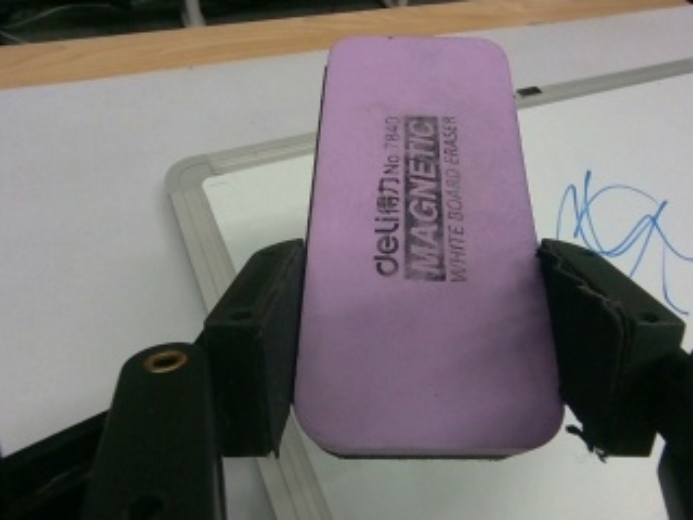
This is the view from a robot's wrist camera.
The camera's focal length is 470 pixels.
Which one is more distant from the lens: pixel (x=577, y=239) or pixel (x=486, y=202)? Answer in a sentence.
From the camera's viewpoint, the farther of pixel (x=577, y=239) and pixel (x=486, y=202) is pixel (x=577, y=239).
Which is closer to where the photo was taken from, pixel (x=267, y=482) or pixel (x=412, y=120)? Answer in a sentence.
For pixel (x=267, y=482) versus pixel (x=412, y=120), closer to the camera is pixel (x=412, y=120).
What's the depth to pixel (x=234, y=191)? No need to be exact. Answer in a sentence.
As far as I can tell, pixel (x=234, y=191) is 252 millimeters from the camera.
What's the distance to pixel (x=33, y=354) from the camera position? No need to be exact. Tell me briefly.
The distance from the camera to pixel (x=33, y=354) is 199 millimeters.
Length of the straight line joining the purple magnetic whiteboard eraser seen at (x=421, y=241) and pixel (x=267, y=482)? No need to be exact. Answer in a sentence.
Going straight from the purple magnetic whiteboard eraser seen at (x=421, y=241) to pixel (x=267, y=482) covers 115 millimeters.
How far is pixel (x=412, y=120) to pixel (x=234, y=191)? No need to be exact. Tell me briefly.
From pixel (x=412, y=120) to pixel (x=234, y=191) it is 160 millimeters.
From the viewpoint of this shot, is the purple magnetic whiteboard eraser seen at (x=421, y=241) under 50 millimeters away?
Nope.
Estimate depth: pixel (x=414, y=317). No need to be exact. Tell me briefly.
The photo places pixel (x=414, y=317) at a depth of 88 millimeters.
